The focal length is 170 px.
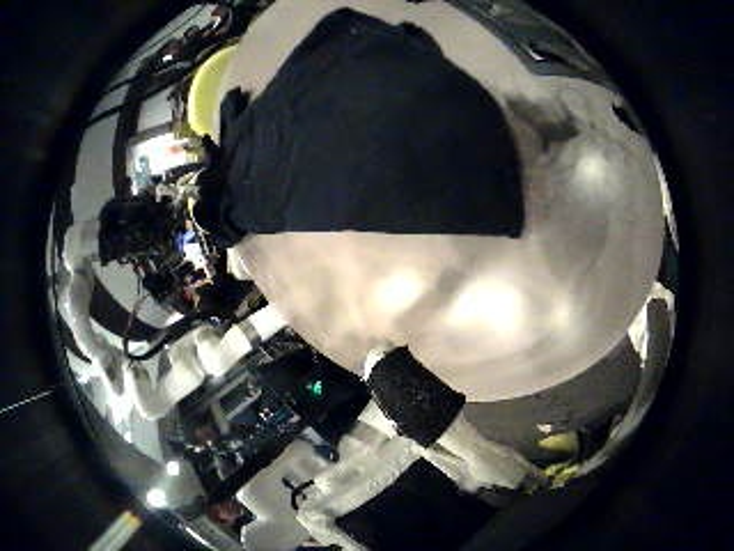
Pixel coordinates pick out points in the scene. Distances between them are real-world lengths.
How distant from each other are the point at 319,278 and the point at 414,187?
18.8 centimetres

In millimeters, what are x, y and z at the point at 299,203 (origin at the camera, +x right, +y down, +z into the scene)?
(-76, -83, 197)

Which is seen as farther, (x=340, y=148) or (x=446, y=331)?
(x=446, y=331)

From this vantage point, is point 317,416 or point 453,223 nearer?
point 453,223

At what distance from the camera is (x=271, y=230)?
24.5 centimetres

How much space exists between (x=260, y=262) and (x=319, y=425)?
0.46 metres

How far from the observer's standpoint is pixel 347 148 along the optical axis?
138 millimetres

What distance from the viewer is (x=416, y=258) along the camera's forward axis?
0.510 feet

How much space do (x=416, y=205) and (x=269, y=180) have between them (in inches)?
8.07

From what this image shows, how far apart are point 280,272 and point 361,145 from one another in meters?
0.28

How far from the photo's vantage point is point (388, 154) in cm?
12.2

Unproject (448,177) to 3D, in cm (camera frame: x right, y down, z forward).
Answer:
(6.2, -6.7, 10.7)

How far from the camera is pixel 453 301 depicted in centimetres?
15.0

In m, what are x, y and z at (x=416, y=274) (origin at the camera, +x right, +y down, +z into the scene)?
(0.053, 0.003, 0.162)

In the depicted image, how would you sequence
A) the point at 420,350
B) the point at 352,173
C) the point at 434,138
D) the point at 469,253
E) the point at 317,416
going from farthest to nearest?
the point at 317,416 > the point at 420,350 > the point at 352,173 > the point at 469,253 > the point at 434,138

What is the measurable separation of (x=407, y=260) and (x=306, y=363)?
0.59 m

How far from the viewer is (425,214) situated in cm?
12.8

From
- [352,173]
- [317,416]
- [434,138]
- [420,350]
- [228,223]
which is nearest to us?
[434,138]

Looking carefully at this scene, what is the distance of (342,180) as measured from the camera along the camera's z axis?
0.15m

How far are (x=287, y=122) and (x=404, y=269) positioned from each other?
0.726 ft

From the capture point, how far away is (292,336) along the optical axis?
611mm

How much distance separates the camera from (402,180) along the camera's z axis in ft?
0.41

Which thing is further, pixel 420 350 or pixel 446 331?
pixel 420 350
